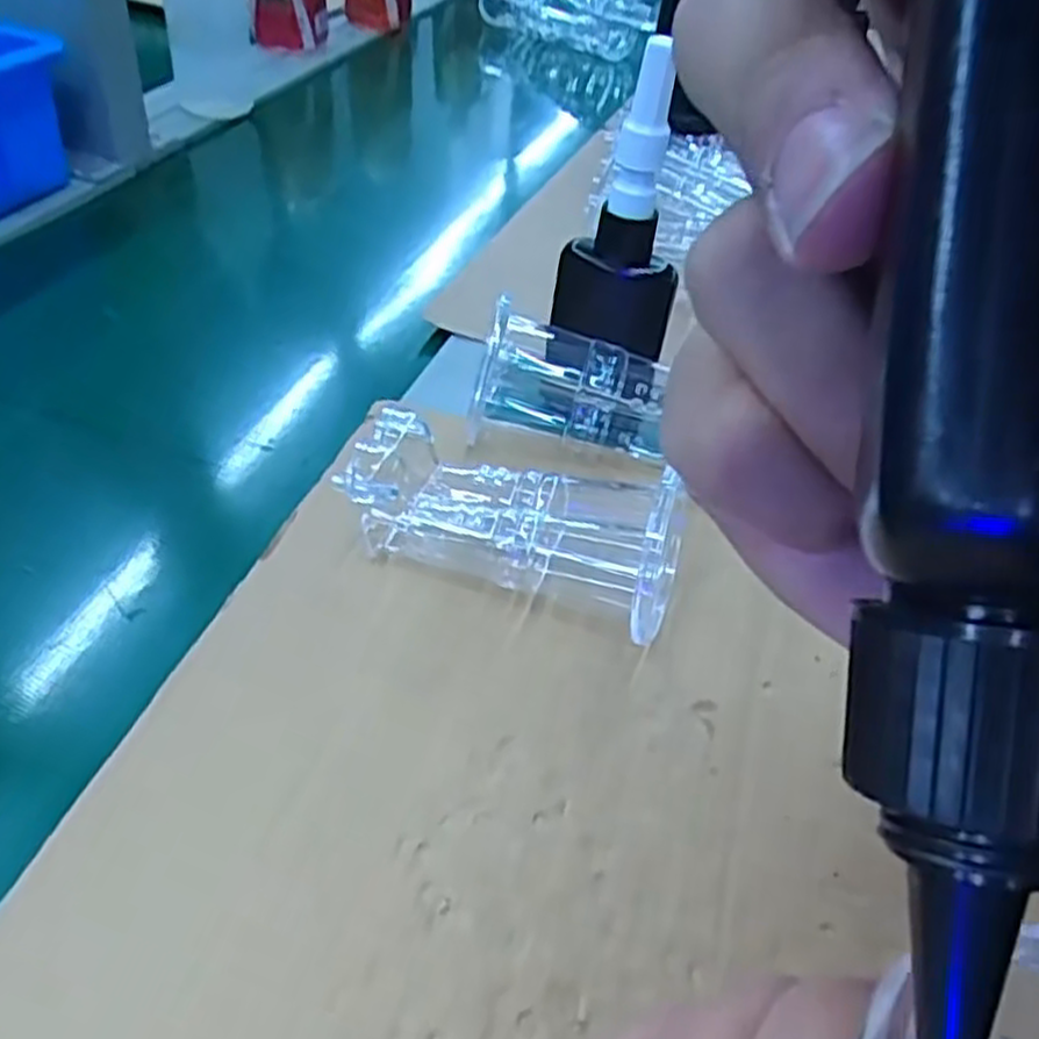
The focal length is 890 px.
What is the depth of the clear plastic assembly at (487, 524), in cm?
36.5
